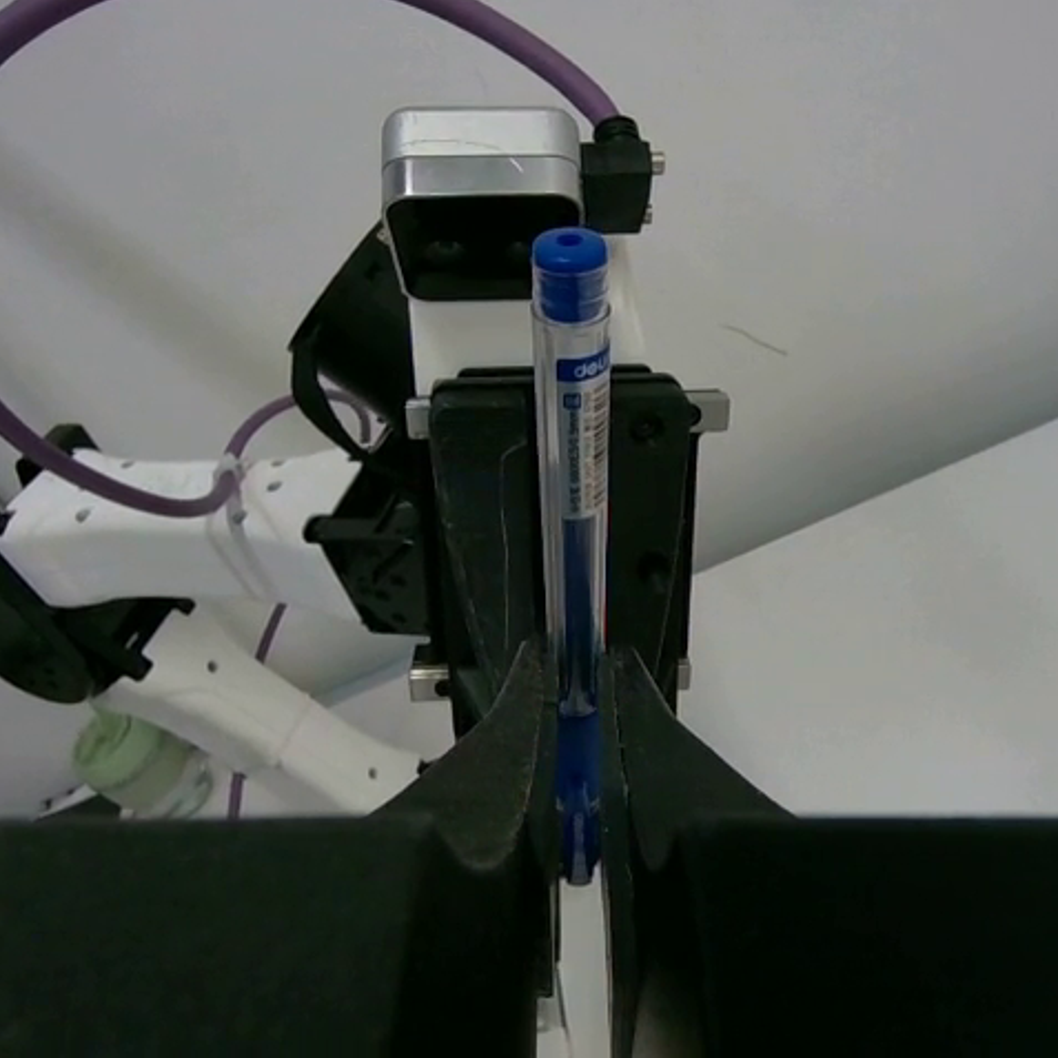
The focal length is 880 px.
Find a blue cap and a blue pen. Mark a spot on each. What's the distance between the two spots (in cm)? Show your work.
Blue cap: at (568, 258), depth: about 9.5 cm
Blue pen: at (568, 304), depth: about 9.6 cm
Difference in the image plane: about 0.5 cm
Depth difference = 9.6 - 9.5 = 0.1 cm
Straight-line distance = sqrt(difference in the image plane^2 + depth difference^2) = sqrt(0.5^2 + 0.1^2) = 0.5 cm
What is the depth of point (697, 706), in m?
0.749
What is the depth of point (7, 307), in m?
0.691
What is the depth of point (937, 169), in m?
0.764
